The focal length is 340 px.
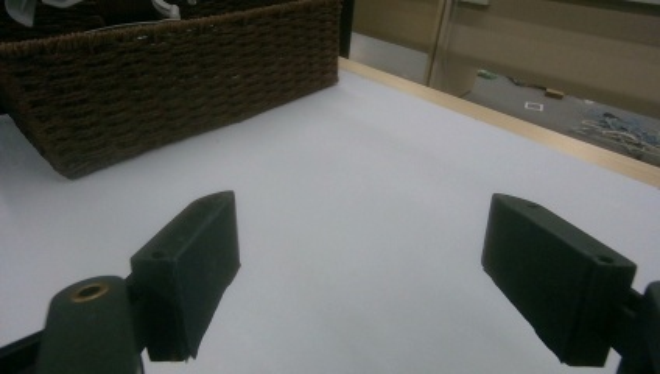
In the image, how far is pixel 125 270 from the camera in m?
0.242

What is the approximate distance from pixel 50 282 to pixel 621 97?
1714 mm

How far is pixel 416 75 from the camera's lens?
2181 millimetres

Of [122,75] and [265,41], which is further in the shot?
[265,41]

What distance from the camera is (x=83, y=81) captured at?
11.59 inches

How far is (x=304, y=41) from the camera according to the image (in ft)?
1.453

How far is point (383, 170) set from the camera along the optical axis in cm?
34.9

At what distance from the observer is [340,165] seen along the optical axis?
1.160ft

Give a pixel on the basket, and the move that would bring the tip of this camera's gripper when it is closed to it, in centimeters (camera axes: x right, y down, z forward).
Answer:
(179, 77), offset (-16.4, -12.1, 23.8)

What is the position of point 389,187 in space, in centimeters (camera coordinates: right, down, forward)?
(5.9, 0.1, 32.8)

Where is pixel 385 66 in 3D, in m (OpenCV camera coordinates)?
(0.376, -0.812, 2.274)

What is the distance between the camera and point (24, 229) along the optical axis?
10.61 inches

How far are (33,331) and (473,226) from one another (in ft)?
1.047

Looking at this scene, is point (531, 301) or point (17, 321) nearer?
point (531, 301)

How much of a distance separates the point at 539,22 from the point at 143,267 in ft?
5.516

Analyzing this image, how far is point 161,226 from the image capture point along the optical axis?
0.277m

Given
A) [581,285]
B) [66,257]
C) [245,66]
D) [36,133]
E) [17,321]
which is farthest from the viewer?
[245,66]
